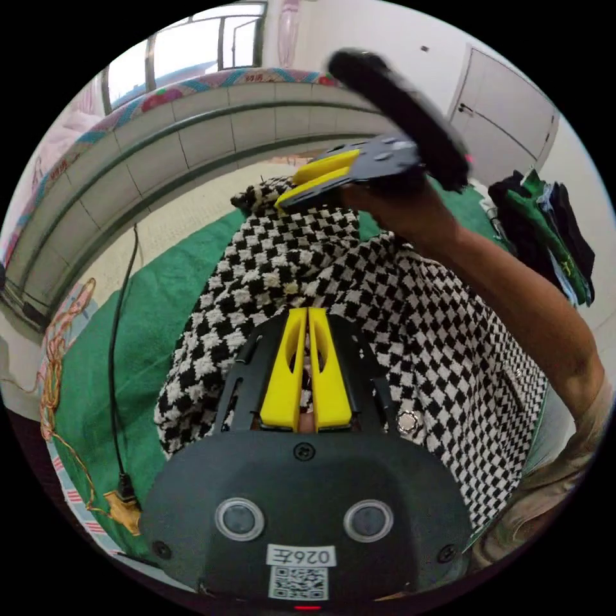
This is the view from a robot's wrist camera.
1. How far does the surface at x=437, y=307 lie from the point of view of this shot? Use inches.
5.8 in
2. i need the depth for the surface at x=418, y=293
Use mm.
149 mm
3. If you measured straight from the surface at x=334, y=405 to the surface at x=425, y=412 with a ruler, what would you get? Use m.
0.097 m
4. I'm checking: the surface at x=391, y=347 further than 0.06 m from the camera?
yes
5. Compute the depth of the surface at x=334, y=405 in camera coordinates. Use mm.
67 mm
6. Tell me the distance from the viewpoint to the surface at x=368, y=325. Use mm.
135 mm
